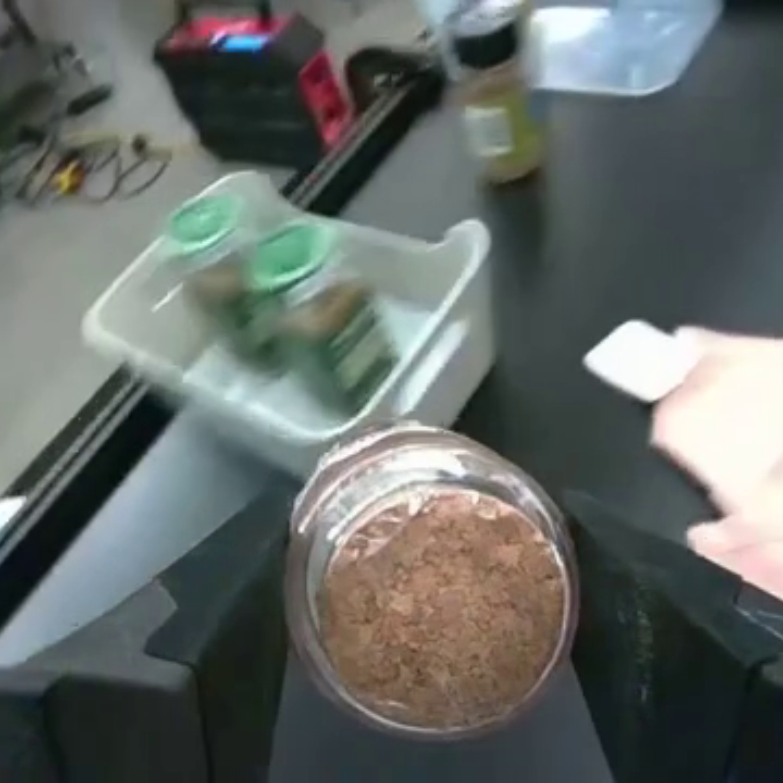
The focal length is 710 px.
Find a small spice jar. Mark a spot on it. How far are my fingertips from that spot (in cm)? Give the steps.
Where the fingertips would meet: at (428, 521), depth ≈ 11.0 cm
Small spice jar: at (209, 242), depth ≈ 35.0 cm
Ahead = object depth − fingertip depth = 35.0 − 11.0 = 24.0 cm
Right of the fingertips ≈ -8.6 cm
Down from the fingertips ≈ -9.6 cm
Straight-line distance = √(ahead² + right² + down²) = √(24.0² + (-8.6)² + (-9.6)²) = 27.2 cm
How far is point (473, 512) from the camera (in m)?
0.08
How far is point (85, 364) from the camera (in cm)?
186.8
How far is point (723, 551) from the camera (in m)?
0.29
